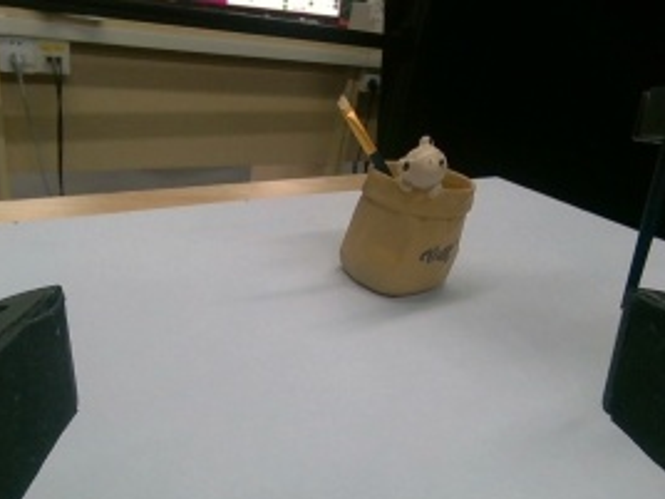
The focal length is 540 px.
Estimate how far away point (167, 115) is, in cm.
163.0
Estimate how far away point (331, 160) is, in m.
2.027
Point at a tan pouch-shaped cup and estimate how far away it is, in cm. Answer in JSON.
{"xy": [405, 227], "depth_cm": 35.1}
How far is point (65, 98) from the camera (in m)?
1.464
